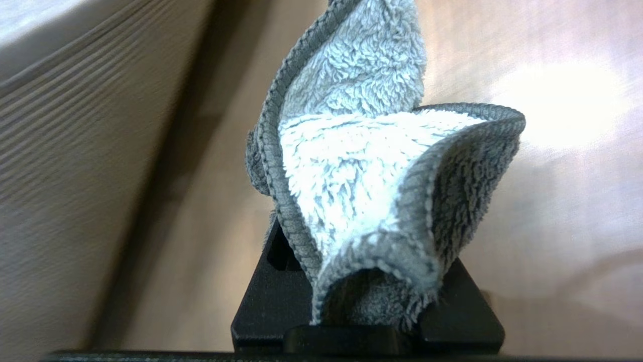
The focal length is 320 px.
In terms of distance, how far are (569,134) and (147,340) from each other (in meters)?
0.325

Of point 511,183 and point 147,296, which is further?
point 147,296

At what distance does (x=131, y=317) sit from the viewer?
0.924 ft

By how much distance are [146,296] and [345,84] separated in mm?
261

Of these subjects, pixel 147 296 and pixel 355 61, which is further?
pixel 147 296

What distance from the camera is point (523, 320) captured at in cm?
13.7

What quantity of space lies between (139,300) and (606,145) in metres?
0.331

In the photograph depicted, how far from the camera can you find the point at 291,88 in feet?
0.372

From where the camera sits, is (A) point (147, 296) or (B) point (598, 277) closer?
(B) point (598, 277)

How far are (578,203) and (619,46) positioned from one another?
0.213 ft

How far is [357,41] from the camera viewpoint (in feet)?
0.380

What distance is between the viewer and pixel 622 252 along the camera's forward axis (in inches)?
4.96

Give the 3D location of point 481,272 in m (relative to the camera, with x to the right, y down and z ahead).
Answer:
(0.071, 0.039, 0.143)

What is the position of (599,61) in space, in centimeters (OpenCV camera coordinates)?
(11.4, -5.1, 13.1)

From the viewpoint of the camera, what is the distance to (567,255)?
0.132 meters

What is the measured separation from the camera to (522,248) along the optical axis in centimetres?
13.7

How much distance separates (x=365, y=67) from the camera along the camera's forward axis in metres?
0.116

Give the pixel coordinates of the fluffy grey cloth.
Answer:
(361, 166)
